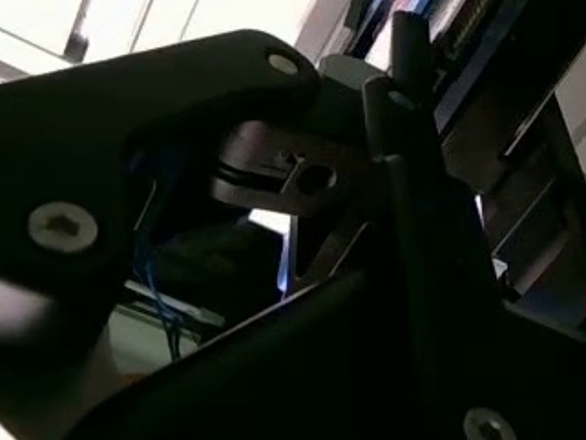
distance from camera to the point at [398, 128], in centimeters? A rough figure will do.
11cm

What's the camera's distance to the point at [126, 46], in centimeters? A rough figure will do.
30cm

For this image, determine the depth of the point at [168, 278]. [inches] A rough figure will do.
58in

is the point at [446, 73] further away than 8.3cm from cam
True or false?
true

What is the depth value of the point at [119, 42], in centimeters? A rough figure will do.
30cm

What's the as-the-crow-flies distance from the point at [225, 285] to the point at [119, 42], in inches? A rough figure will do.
46in

